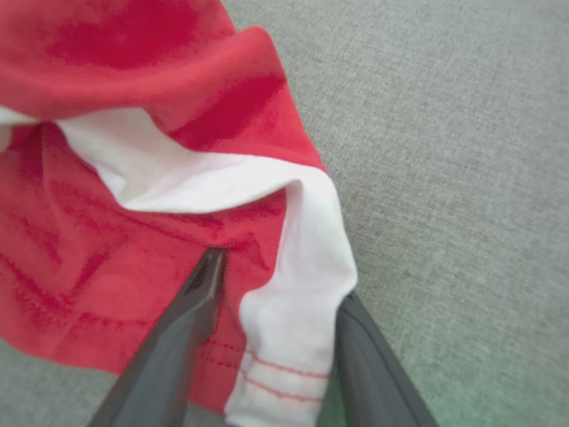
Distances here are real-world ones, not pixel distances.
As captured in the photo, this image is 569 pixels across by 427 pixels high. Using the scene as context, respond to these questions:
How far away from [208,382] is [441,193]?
101mm

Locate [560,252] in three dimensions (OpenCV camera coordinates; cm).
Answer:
(8.5, 1.2, 9.0)

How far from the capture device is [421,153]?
11.5 cm

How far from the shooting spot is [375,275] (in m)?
0.096

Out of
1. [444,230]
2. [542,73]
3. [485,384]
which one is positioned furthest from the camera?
[542,73]

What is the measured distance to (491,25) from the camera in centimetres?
15.0

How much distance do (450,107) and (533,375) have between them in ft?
0.329

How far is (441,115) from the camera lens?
4.86 inches

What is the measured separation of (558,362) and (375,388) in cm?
5.5

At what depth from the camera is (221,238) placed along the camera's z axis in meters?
0.103

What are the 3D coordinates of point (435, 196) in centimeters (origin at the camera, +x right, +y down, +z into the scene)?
(5.3, -0.6, 10.6)

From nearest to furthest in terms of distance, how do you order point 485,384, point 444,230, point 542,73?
point 485,384 → point 444,230 → point 542,73

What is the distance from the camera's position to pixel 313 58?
0.495ft

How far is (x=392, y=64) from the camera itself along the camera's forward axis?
0.143 metres

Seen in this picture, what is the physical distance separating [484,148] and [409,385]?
91mm

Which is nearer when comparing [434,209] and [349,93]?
[434,209]

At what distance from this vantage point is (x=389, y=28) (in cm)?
15.6

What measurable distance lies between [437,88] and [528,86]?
0.036 metres

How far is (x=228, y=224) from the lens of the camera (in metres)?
0.103

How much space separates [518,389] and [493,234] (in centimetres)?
4.6

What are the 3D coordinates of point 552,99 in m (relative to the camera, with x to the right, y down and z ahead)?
(0.107, -0.045, 0.120)

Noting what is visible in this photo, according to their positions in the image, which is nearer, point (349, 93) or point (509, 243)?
point (509, 243)
